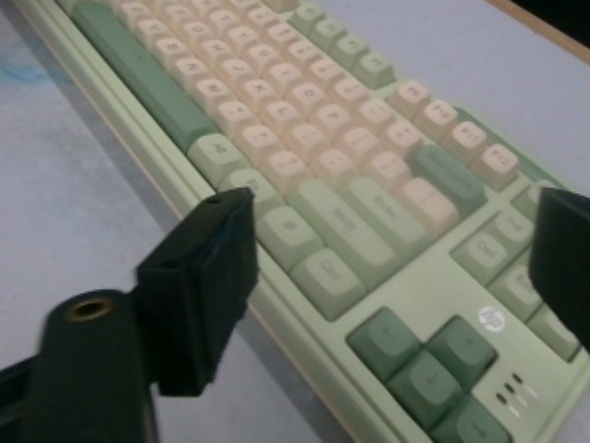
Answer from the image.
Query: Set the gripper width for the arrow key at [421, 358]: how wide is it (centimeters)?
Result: 1.8 cm
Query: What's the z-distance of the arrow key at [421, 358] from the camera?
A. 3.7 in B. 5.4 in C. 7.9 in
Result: B
